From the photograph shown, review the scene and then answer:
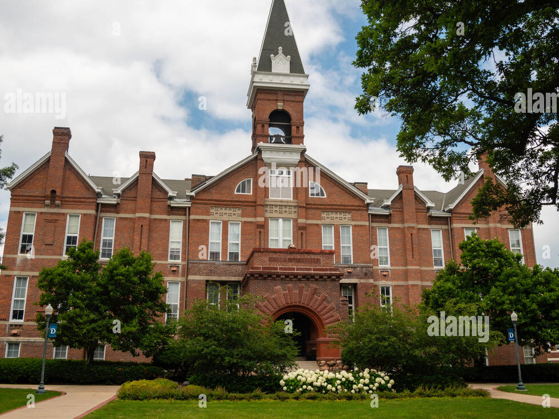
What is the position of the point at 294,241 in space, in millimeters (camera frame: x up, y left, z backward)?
(-2322, -1056, -37635)

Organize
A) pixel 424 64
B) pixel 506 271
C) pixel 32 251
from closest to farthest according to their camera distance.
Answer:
1. pixel 424 64
2. pixel 506 271
3. pixel 32 251

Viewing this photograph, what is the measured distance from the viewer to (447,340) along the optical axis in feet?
75.7

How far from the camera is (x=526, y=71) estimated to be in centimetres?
1497

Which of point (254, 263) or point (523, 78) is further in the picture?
point (254, 263)

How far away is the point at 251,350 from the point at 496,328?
1523cm

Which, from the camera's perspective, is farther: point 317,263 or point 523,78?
point 317,263

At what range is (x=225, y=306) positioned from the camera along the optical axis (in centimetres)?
2417

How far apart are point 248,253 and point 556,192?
24.2 meters

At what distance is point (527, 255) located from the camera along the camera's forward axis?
39.9m

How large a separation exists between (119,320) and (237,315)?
7.06 metres

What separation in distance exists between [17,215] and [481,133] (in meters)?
31.8

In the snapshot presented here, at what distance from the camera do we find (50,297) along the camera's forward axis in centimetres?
2598

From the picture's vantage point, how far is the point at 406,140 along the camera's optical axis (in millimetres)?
15212

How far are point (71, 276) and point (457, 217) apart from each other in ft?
93.0

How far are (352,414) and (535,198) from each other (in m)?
8.57

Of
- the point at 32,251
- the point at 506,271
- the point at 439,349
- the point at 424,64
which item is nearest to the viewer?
the point at 424,64

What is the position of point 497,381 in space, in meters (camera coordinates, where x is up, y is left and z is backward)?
(-9.93, -12.58, -30.11)

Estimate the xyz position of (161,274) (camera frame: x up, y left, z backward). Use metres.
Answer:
(-3.45, 6.23, -27.97)

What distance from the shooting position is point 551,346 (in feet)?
98.9

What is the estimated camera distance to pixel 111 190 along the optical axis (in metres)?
39.5

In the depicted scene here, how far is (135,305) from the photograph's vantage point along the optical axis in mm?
26719

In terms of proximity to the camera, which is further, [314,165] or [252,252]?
[314,165]
